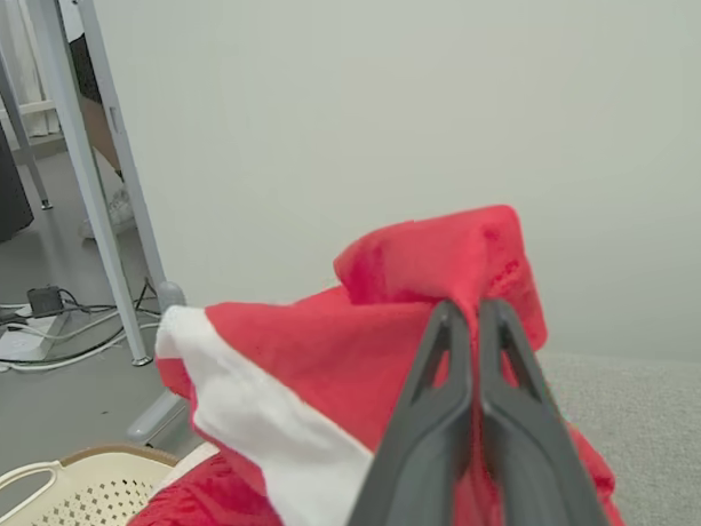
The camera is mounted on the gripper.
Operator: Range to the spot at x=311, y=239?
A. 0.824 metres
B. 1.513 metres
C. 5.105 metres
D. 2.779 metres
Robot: A
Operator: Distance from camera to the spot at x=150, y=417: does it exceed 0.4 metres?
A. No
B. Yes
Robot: B
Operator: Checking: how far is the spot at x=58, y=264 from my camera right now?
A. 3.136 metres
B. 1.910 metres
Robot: B
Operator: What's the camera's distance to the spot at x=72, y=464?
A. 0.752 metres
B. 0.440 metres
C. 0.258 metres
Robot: A
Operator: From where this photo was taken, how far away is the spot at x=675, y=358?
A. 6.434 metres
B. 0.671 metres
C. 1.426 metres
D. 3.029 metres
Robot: B
